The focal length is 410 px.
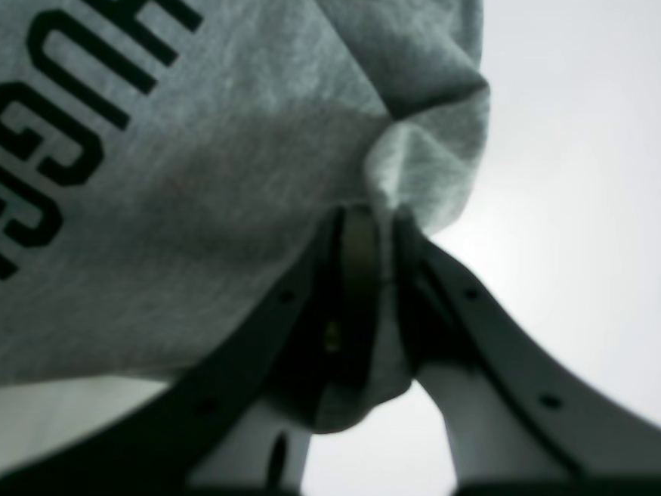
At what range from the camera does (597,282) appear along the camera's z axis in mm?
220

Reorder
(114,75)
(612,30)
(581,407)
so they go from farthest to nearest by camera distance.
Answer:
(612,30) → (114,75) → (581,407)

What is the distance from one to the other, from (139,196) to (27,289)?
4.2 cm

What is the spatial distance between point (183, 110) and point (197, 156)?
0.044 ft

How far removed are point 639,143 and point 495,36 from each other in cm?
10.4

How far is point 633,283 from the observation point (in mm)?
225

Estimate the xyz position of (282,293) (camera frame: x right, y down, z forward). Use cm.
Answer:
(-0.9, 0.9, 8.7)

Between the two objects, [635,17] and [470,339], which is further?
[635,17]

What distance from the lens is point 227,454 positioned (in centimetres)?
5.5

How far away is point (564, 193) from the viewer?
0.676ft

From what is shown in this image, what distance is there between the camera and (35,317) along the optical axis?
134 millimetres

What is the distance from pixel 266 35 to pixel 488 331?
10.7 cm

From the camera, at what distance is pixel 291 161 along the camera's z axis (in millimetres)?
130

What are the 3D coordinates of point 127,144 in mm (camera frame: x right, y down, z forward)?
(-58, -30, 129)

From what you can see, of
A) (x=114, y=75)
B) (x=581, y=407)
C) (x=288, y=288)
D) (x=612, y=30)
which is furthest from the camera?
(x=612, y=30)

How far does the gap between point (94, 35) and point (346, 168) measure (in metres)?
0.079

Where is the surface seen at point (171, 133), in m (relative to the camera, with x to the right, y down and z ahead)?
(-0.046, -0.034, 0.129)

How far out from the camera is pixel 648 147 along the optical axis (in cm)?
21.1

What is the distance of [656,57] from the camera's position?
0.202 metres

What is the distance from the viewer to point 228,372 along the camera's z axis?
0.067 meters

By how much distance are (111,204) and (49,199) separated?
0.66 inches

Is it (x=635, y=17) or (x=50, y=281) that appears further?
(x=635, y=17)

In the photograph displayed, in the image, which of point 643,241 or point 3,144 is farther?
point 643,241
